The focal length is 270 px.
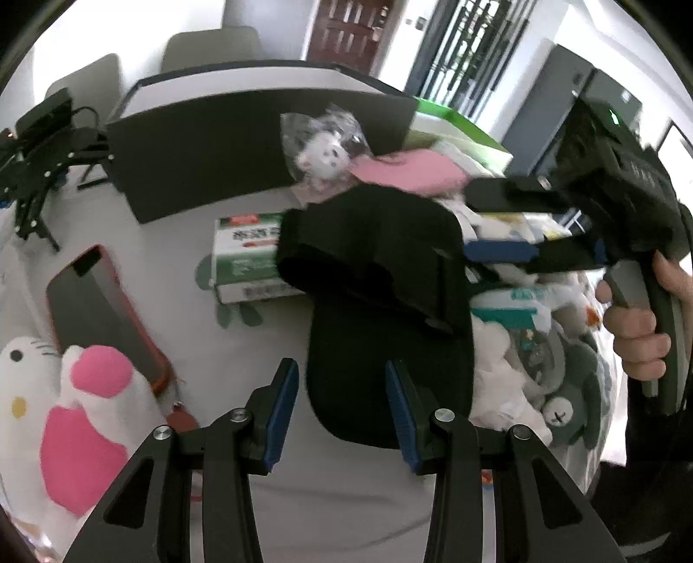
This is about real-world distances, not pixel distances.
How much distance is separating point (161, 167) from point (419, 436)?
0.248 m

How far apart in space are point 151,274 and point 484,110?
9.243 feet

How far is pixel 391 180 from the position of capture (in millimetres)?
219

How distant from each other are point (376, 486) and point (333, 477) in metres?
0.028

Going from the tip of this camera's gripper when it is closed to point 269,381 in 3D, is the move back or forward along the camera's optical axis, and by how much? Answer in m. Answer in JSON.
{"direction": "forward", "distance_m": 0.026}

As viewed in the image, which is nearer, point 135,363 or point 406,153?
point 135,363

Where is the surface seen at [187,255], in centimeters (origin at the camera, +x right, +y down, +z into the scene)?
(-13.0, -3.1, 19.1)

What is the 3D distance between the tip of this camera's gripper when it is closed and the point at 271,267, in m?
0.088

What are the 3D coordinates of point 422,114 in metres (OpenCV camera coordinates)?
(0.161, -0.370, 0.443)

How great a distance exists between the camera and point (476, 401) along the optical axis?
14.3 centimetres

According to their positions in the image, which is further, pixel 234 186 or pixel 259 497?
pixel 234 186

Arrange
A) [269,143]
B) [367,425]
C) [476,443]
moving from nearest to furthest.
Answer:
[476,443] < [367,425] < [269,143]

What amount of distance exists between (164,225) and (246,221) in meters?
0.090

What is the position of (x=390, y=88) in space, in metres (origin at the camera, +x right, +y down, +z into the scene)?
(0.058, -0.263, 0.261)

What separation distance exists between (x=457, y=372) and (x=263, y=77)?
42.3 cm

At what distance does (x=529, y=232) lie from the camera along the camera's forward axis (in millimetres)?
203

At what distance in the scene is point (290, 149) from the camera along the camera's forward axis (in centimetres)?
20.6

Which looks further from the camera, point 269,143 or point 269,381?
point 269,143

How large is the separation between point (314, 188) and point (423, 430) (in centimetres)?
22.6

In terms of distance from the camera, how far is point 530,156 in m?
1.639

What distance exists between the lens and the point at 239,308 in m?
0.178

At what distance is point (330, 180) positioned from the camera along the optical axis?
0.779 feet

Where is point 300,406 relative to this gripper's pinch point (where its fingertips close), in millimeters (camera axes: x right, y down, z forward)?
(-27, 35, 21)

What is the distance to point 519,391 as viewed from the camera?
0.135 metres

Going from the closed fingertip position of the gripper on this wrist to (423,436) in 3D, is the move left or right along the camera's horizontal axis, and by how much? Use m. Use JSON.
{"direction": "right", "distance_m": 0.024}

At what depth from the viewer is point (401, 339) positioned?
0.408 feet

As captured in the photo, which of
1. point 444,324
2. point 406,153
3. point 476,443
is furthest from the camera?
point 406,153
